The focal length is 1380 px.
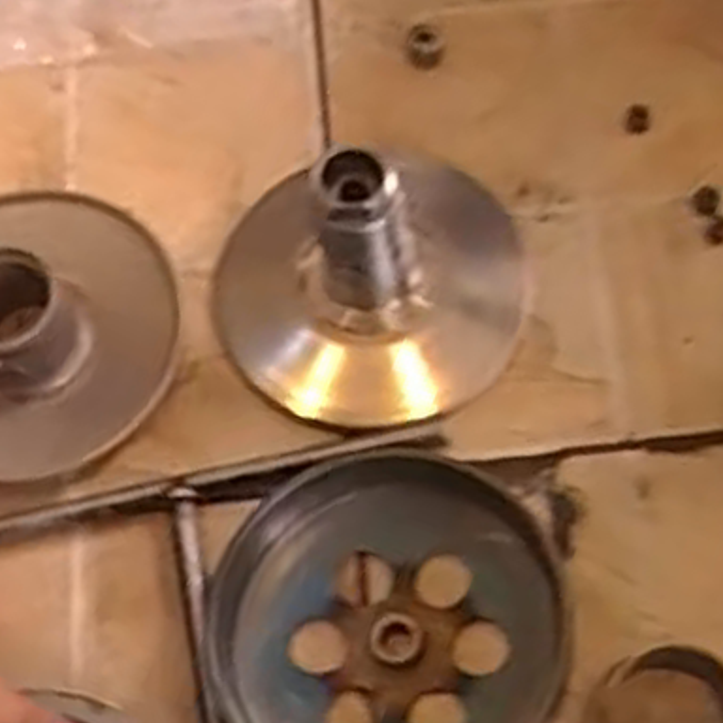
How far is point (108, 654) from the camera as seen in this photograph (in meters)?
0.475

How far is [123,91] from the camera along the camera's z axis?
0.590m

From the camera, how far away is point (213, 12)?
587mm

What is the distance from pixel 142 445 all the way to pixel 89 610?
0.064 meters

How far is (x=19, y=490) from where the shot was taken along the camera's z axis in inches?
19.77

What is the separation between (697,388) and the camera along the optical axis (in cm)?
49.6

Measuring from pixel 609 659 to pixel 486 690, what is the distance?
4.3 cm

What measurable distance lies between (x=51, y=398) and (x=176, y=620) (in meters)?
0.101

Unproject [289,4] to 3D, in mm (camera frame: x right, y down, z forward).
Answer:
(-29, -147, 586)

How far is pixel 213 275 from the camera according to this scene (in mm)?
542

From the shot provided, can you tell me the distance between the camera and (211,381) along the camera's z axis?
1.708 feet

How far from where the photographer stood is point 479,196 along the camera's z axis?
1.801 ft

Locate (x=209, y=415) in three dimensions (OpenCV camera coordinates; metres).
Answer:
(-0.055, 0.020, 0.513)

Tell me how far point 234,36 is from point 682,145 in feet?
0.624

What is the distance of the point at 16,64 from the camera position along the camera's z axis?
59.1cm

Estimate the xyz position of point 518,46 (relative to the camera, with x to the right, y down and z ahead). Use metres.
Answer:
(0.064, -0.128, 0.567)

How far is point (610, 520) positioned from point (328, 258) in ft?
0.463

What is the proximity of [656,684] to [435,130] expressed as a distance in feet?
0.785
